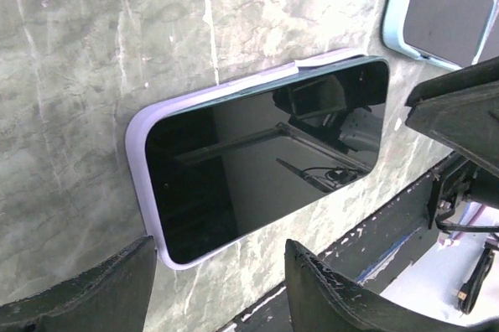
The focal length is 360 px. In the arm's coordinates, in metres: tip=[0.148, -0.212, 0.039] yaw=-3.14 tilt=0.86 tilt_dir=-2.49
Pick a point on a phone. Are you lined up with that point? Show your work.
Phone: at (266, 160)
Where the gripper would land if it went straight down: (192, 230)
Offset right in the picture ≈ 0.042 m
Offset up in the picture ≈ 0.025 m
Picture right, in the arm's axes = (cos(yaw), sin(yaw)) = (cos(-3.14), sin(-3.14)) = (-1.000, -0.002)
Picture up, in the arm's axes = (-sin(yaw), cos(yaw)) = (0.002, -1.000)
Move = offset right * picture right + offset up * picture up = 0.042 * (-1.000, -0.002) + 0.025 * (0.002, -1.000) = (-0.042, -0.025) m
New position = tip + move = (0.148, -0.212) + (-0.042, -0.025) = (0.106, -0.237) m
Length of the move = sqrt((-0.042)^2 + (-0.025)^2) = 0.049 m
Lined up (within 0.02 m)? 0.049 >= 0.02, so no
